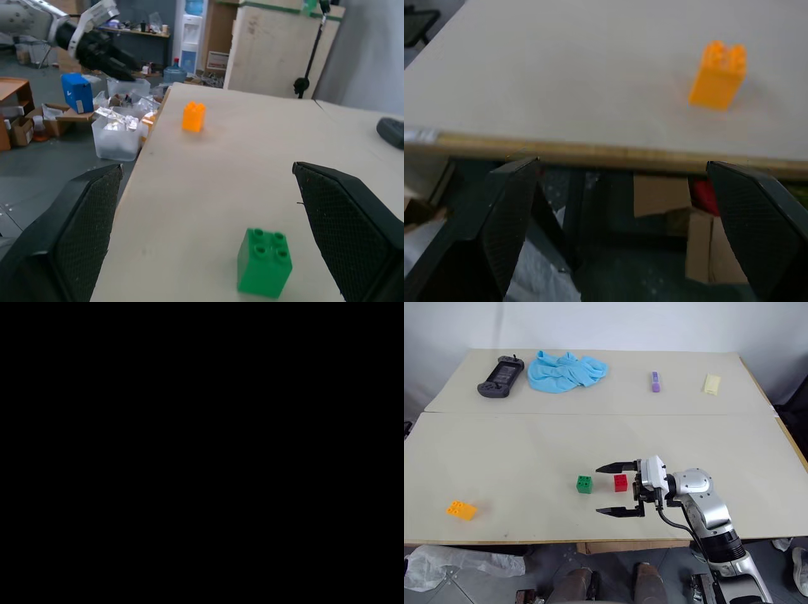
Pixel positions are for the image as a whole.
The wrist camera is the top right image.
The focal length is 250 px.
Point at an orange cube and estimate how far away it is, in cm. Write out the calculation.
Pixel: (718, 76)
Edge pixels: (710, 107), (729, 49)
Apparent size = sqrt((729 - 710)^2 + (107 - 49)^2) = 61 px
True size: about 4.7 cm
Depth = focal length * true size / apparent size = 250 * 4.7 / 61 = 19.3 cm
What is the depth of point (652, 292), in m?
0.819
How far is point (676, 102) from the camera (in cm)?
20.2
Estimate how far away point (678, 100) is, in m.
0.203
